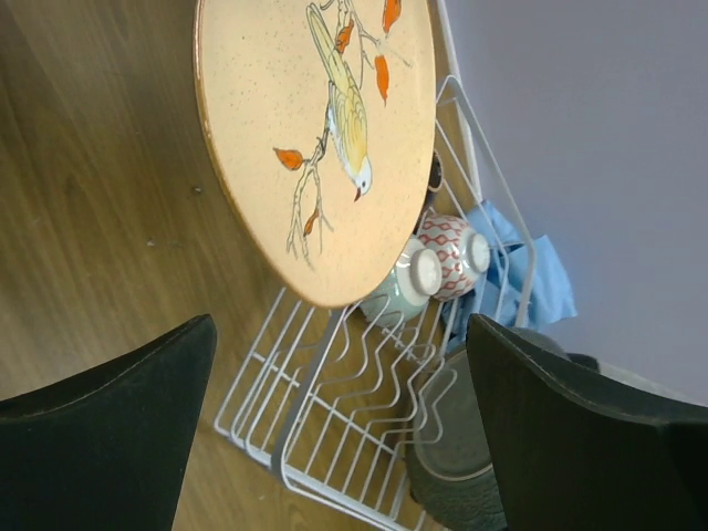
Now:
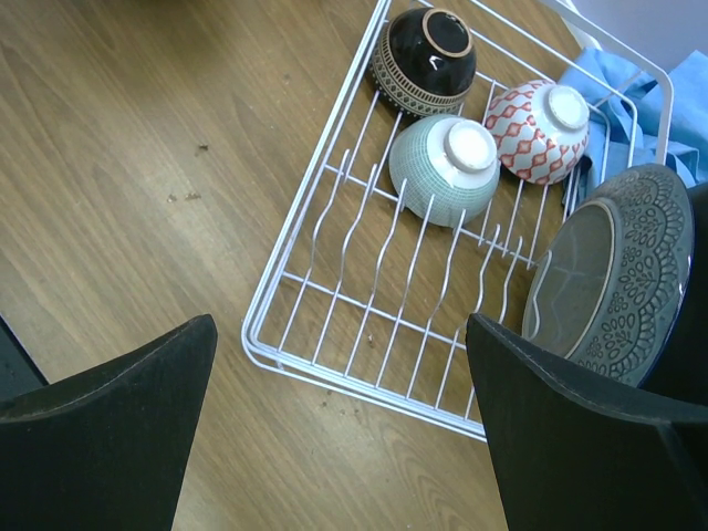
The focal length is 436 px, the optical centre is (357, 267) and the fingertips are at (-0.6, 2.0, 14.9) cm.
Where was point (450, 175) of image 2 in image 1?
[407, 291]
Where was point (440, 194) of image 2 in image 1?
[394, 303]
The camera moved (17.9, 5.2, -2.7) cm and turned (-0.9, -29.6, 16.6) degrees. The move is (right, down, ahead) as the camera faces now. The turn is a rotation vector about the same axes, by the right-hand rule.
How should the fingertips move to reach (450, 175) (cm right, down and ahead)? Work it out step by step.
Same point in image 1: (407, 291)
Lens distortion: small
Without the rotation = (407, 291) rotated by (0.9, 29.6, -16.6) degrees = (677, 232)
Parallax in x = 677 - 450 = 227 px
Pixels from centre = 677 - 357 = 320 px
Depth = (focal length × move right - pixels from centre × move ahead) / parallax = (436 × 17.9 - 320 × (-2.7)) / 227 = (7804.4 - (-864)) / 227 = 8668.4 / 227 = 38.2 cm
Right of the camera = (x - centre x) × depth / focal length = (450 - 357) × 38.2 / 436 = 8.1 cm
Down from the camera = (y - centre y) × depth / focal length = (175 - 267) × 38.2 / 436 = -8.1 cm
Offset = (right, down, depth) - fingertips = (8.1, -8.1, 38.2) - (-0.6, 2.0, 14.9) = (8.7, -10.1, 23.3) cm
Between the fingers? no
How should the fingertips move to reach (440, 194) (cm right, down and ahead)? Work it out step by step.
Same point in image 1: (394, 303)
Lens distortion: small
Without the rotation = (394, 303) rotated by (0.9, 29.6, -16.6) degrees = (663, 251)
Parallax in x = 663 - 440 = 223 px
Pixels from centre = 663 - 357 = 306 px
Depth = (focal length × move right - pixels from centre × move ahead) / parallax = (436 × 17.9 - 306 × (-2.7)) / 223 = (7804.4 - (-826.2)) / 223 = 8630.6 / 223 = 38.7 cm
Right of the camera ≈ 7.5 cm
Down from the camera ≈ -6.6 cm
Offset = (right, down, depth) - fingertips = (7.5, -6.6, 38.7) - (-0.6, 2.0, 14.9) = (8.1, -8.6, 23.8) cm
Between the fingers? no
